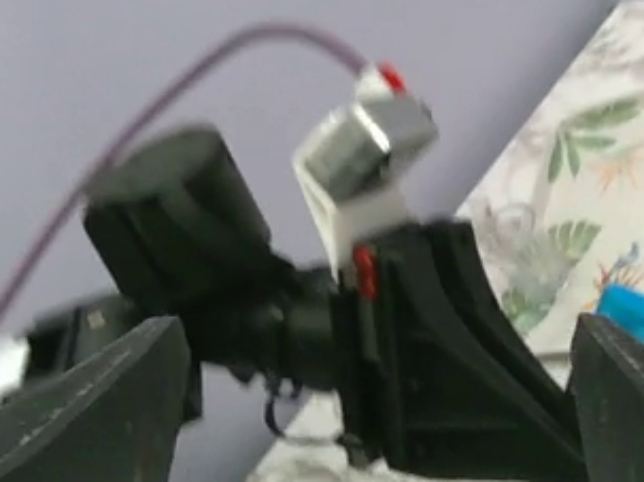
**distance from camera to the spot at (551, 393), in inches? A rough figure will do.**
The spot at (551, 393) sits about 13 in away.

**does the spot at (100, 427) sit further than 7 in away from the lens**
no

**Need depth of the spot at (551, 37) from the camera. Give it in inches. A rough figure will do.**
Approximately 39 in.

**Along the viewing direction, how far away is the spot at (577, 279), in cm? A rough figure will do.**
It's 71 cm away.

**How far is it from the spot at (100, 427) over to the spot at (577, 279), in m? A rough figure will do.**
About 0.65 m.

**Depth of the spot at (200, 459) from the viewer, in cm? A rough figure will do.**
About 87 cm from the camera.

